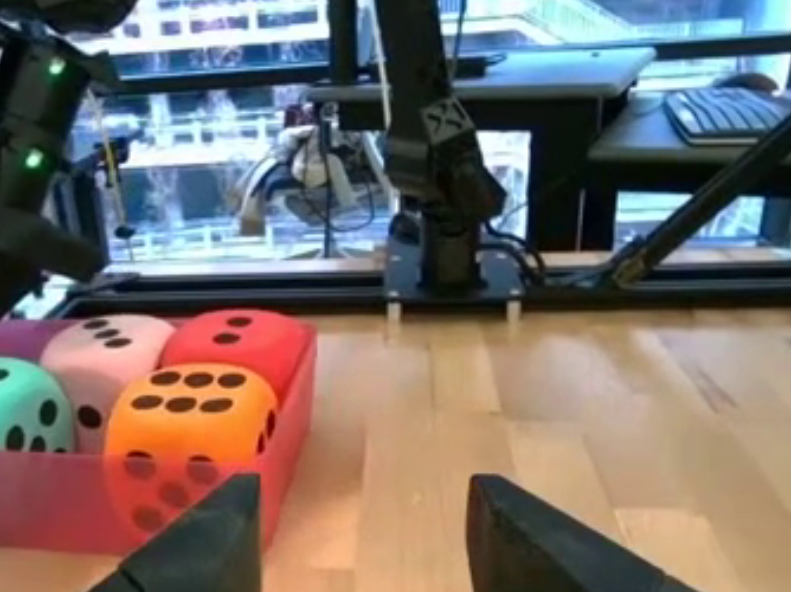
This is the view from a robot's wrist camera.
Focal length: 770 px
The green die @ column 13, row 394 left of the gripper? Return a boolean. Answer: true
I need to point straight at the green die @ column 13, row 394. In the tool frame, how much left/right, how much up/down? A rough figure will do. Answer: 17 cm left, then 11 cm down
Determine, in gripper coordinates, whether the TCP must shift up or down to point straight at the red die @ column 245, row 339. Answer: down
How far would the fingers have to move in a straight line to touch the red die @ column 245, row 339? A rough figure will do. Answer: roughly 38 cm
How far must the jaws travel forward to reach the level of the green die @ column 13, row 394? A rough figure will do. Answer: roughly 31 cm
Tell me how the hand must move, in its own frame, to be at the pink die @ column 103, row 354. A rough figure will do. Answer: 13 cm left, then 10 cm down, then 36 cm forward
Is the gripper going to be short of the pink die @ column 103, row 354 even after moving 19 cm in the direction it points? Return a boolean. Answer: true
